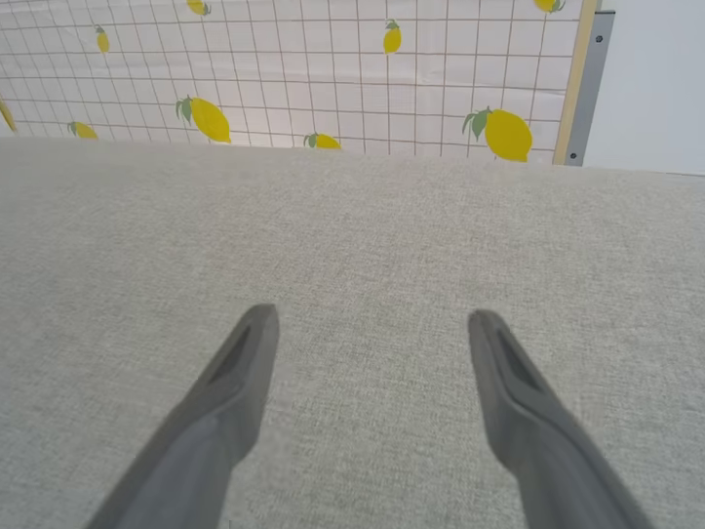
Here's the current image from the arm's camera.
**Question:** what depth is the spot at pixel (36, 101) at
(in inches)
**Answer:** The depth is 42.9 inches.

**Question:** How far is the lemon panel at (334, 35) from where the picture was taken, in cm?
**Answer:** 82.1 centimeters.

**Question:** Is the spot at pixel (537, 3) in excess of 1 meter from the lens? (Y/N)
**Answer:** N

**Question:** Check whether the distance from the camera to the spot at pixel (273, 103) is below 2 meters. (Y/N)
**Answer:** Y

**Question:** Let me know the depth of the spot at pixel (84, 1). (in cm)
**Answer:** About 91.7 centimeters from the camera.

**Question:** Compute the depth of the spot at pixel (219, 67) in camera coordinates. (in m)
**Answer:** Close to 0.914 meters.

